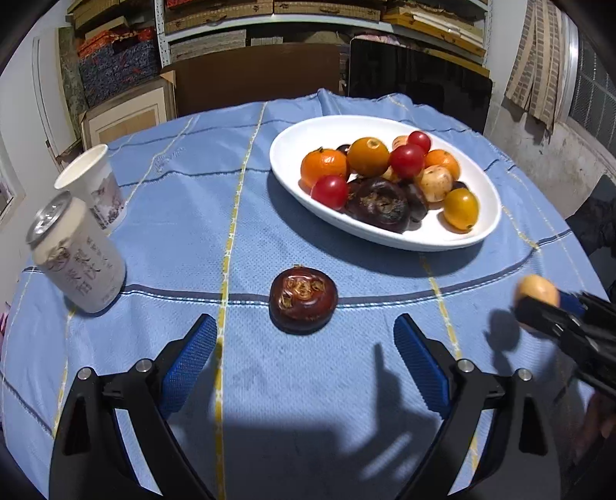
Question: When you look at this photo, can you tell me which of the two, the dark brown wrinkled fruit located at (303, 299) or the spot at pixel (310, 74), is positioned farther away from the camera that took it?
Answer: spot at pixel (310, 74)

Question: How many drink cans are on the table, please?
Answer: Just one can

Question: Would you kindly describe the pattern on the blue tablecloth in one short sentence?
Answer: It has thin yellow and dark lines running across it.

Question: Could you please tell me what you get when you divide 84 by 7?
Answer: It is 12

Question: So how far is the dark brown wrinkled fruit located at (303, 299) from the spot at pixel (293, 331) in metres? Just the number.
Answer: 0.025

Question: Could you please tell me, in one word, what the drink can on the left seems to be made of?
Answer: Metal

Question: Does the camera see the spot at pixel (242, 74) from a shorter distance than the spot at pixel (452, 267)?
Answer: no

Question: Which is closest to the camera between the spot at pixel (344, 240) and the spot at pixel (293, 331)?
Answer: spot at pixel (293, 331)

